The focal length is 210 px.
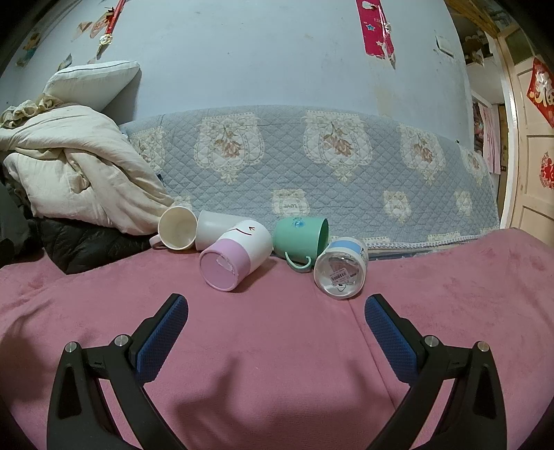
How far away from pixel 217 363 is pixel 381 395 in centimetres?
15.6

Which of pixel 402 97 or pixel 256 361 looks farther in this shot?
pixel 402 97

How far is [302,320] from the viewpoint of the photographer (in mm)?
245

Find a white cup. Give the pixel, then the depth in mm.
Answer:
(214,228), 371 mm

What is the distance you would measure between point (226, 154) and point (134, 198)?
270mm

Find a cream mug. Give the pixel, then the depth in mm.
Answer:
(177, 228), 376 mm

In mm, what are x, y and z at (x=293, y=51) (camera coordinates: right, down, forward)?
(54, -594, 503)

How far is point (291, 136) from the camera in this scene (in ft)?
1.668

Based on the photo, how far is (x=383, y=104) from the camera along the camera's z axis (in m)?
0.546

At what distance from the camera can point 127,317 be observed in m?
0.183

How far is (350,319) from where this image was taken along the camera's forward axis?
258 millimetres

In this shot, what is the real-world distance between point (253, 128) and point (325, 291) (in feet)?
1.427

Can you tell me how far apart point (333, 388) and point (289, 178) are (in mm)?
457

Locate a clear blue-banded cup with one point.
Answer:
[340, 271]

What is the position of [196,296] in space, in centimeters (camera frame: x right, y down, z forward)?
(-10.4, 8.2, 25.3)

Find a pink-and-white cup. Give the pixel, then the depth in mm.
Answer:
(235,259), 263 mm

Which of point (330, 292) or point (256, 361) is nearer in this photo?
point (256, 361)

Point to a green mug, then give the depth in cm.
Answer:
(301, 239), 36.2 cm

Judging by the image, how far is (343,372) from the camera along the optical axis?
0.168 metres

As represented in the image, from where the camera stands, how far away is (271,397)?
13.6cm

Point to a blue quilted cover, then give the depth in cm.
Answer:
(312, 166), 51.1 cm

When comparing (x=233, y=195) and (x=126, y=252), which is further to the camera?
(x=233, y=195)

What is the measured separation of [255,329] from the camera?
8.56 inches
